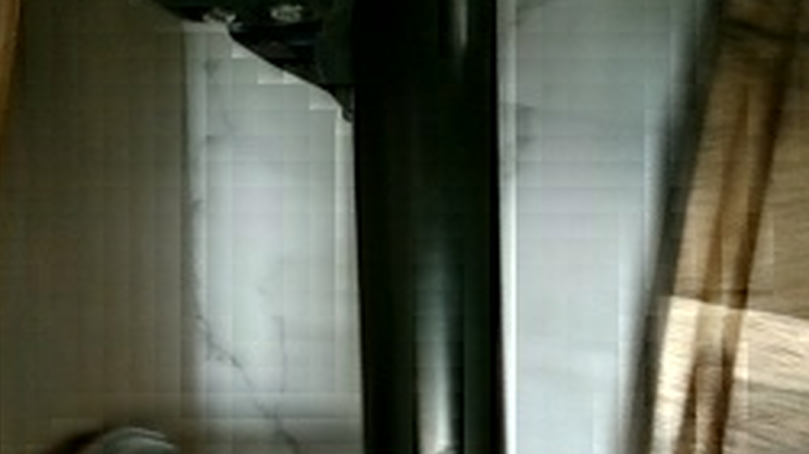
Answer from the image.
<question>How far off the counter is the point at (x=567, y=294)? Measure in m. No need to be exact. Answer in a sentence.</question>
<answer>It's 0.00 m up.</answer>
